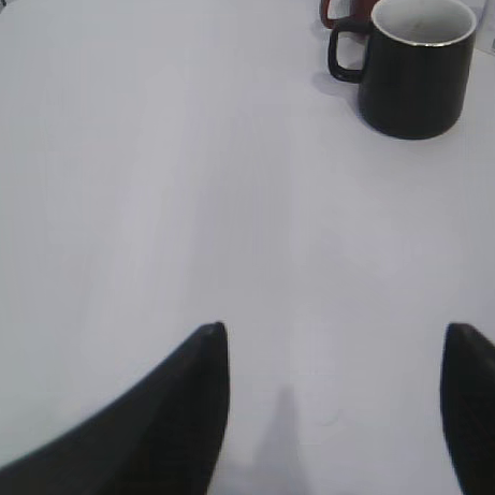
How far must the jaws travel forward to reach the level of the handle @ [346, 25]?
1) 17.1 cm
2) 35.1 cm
2
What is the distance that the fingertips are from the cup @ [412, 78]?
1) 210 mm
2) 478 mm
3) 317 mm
3
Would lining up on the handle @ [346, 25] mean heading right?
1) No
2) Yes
2
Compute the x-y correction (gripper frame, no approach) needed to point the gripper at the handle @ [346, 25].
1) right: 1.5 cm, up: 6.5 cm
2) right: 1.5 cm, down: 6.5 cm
1
